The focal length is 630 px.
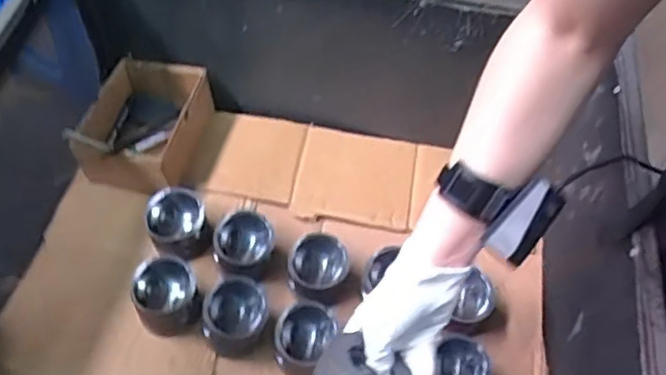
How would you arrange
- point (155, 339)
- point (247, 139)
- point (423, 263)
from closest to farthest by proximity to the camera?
1. point (423, 263)
2. point (155, 339)
3. point (247, 139)

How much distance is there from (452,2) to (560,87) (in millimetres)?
369

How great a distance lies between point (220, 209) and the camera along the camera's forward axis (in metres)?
0.967

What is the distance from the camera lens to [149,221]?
0.892m

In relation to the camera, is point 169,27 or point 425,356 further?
point 169,27

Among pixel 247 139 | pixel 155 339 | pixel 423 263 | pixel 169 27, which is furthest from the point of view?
pixel 247 139

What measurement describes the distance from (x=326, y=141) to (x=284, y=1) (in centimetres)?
26.2

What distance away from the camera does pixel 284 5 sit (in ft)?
2.797

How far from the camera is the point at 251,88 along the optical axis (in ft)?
3.370

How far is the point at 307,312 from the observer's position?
2.728ft

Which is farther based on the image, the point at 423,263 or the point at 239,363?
the point at 239,363

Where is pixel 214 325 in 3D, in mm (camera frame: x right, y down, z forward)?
(-153, 179, 805)

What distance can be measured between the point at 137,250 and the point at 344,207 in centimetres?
32.2

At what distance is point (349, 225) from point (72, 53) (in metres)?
0.510

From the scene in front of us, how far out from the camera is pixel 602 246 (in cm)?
72.4

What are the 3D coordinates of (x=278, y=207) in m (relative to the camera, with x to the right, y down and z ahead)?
(-0.084, 0.031, 0.964)

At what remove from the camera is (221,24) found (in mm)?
915

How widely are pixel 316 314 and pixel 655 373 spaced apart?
0.410m

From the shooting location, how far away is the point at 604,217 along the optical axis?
0.758 m

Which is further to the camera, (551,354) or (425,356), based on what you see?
(551,354)

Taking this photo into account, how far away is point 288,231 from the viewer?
949 millimetres

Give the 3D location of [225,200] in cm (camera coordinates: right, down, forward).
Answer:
(-16.7, 2.0, 96.6)

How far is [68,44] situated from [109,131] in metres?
0.149
